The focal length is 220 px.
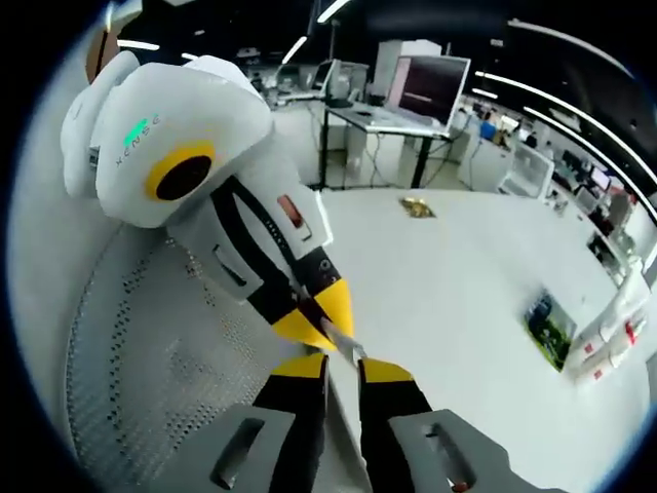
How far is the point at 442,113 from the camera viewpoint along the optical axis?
1.442ft

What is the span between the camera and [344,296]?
0.12m

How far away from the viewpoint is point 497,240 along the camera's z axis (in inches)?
14.34

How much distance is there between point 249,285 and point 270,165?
6.5 centimetres

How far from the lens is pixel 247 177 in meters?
0.10

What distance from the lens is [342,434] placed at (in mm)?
137

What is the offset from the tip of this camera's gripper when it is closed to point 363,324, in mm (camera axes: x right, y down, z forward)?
(12, 14, 90)

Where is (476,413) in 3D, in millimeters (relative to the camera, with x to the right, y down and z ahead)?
(135, 157, 144)

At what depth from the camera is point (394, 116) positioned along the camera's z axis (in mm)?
522

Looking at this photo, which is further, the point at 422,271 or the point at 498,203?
the point at 498,203

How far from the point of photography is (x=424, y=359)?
19.1cm

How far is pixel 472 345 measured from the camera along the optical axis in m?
0.20

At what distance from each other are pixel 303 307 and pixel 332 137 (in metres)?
2.17

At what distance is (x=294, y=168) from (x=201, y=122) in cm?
6.4

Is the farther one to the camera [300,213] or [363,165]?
[363,165]

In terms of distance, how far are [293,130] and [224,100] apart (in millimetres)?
1584

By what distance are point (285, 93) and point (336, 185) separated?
3.201 feet

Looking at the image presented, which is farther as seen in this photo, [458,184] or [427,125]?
[458,184]

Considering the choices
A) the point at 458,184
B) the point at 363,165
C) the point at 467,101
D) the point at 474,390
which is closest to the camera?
the point at 474,390

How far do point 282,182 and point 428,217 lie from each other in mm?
345

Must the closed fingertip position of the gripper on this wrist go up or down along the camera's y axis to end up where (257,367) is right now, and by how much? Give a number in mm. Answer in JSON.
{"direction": "down", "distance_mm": 46}

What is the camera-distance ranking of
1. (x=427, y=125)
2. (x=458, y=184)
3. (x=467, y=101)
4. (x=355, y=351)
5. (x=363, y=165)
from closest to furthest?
(x=355, y=351) → (x=427, y=125) → (x=363, y=165) → (x=458, y=184) → (x=467, y=101)

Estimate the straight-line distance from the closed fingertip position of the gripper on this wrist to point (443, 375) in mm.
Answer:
122

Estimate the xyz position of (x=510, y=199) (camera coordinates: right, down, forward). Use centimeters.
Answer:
(59.2, -20.1, 57.6)

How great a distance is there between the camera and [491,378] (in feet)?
0.56

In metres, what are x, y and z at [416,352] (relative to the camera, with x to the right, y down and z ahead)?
(0.075, 0.097, 0.197)

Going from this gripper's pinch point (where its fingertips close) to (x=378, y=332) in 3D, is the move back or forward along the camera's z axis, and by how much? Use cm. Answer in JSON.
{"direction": "forward", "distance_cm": 8.4}
